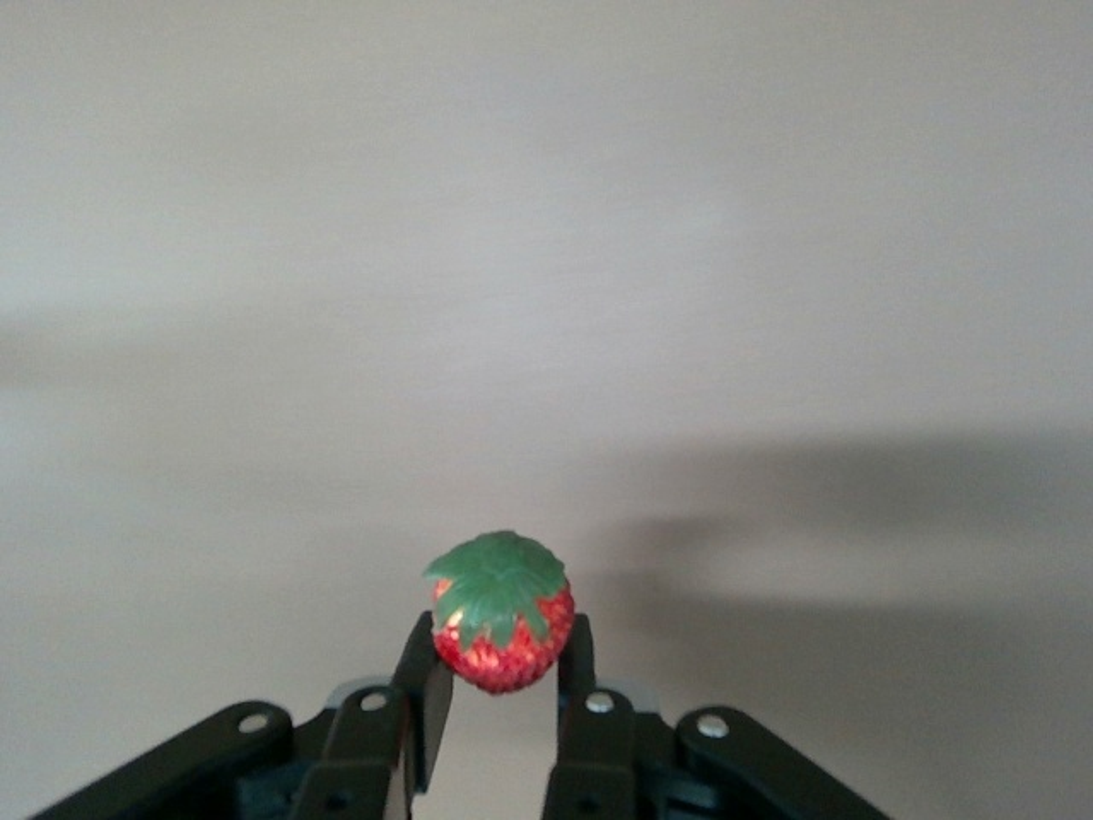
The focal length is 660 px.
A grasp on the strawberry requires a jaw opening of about 2.8 cm.
